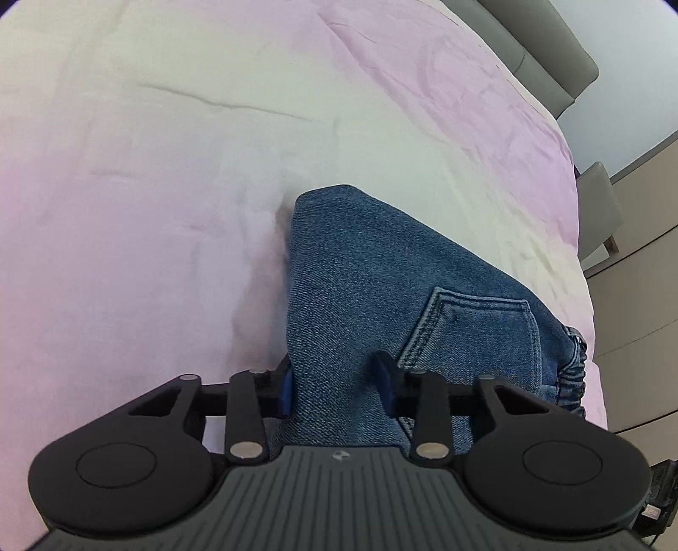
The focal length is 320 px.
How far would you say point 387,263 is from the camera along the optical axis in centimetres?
17.1

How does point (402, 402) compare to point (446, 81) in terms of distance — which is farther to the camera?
point (446, 81)

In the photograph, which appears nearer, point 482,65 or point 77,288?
point 77,288

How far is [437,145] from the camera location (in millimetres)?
364

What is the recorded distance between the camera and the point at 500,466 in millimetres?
50

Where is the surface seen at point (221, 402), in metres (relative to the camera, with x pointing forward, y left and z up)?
(0.088, 0.037, -0.038)

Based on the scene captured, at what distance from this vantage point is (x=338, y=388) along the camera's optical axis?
13.1 centimetres

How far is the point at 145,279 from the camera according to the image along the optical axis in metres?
0.124

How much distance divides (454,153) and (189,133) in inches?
13.43

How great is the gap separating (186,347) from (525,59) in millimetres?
1162

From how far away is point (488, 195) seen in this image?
404mm

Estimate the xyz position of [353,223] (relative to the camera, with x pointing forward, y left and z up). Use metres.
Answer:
(0.169, -0.007, 0.032)

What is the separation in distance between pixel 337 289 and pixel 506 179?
1.433 ft

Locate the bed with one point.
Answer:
(170,170)

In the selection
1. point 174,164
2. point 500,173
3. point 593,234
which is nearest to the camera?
point 174,164

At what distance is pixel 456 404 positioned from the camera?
0.300 feet

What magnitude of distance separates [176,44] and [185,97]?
3.22 inches

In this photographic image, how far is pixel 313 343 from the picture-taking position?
0.134 m

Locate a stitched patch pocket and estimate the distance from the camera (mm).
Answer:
(475, 335), 182 mm
